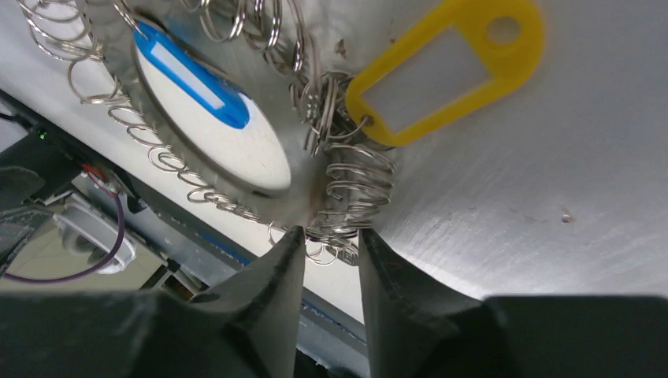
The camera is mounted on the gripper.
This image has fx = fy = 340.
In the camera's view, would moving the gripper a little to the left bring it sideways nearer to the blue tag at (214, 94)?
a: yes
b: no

a

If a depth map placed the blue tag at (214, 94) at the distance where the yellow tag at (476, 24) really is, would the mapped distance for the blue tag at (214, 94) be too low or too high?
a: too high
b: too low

b

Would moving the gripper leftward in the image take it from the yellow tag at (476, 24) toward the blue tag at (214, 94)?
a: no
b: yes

b

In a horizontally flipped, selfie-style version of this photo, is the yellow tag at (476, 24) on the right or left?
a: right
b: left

b

